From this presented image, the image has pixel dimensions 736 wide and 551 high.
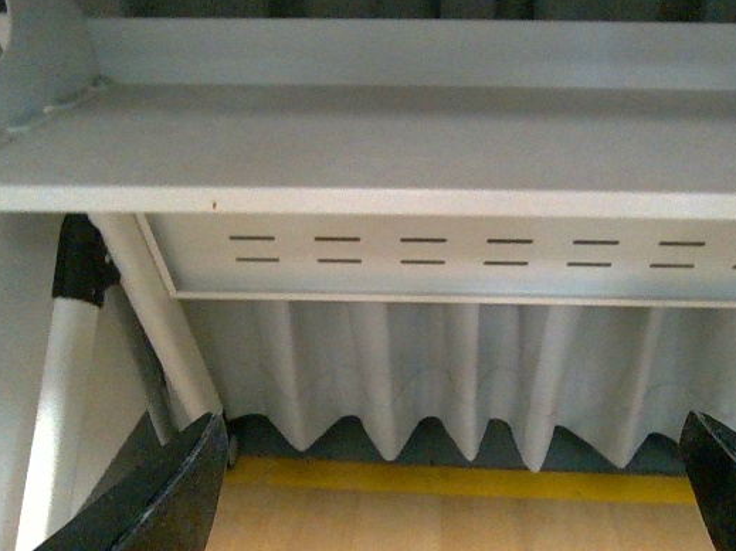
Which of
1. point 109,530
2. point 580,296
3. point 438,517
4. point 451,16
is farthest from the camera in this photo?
point 438,517

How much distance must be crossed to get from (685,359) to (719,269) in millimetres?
144

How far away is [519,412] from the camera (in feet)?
2.503

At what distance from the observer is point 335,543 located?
0.702 m

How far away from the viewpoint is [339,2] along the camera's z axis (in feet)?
1.835

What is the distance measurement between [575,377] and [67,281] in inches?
24.70

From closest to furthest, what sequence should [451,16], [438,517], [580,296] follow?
[451,16], [580,296], [438,517]

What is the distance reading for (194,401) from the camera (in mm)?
739

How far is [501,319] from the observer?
0.689 metres

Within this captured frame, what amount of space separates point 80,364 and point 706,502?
574 mm

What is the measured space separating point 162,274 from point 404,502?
1.416 ft

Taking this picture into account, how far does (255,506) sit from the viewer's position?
750mm

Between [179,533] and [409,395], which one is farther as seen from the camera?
[409,395]

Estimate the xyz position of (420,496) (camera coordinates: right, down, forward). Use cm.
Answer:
(7.2, 30.2, 75.8)

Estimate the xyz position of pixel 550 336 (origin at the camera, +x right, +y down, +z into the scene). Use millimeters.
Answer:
(220, 73, 669)

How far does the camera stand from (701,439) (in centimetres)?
9.0

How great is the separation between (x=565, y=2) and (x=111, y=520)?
59.2cm

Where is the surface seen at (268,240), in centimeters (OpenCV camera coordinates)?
(-10.3, -3.7, 60.1)

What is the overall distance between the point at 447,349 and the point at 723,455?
2.147 feet

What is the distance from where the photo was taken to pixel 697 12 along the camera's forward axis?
54.8 centimetres

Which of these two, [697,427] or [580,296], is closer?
[697,427]

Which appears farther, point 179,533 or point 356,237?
point 356,237

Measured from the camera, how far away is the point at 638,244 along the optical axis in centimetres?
59.1
